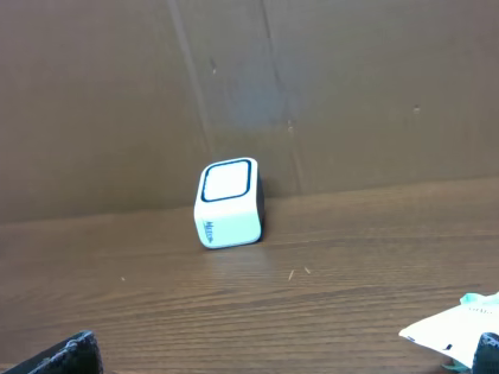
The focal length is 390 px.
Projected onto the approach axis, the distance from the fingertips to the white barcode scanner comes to 0.399m.
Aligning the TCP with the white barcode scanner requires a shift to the left.
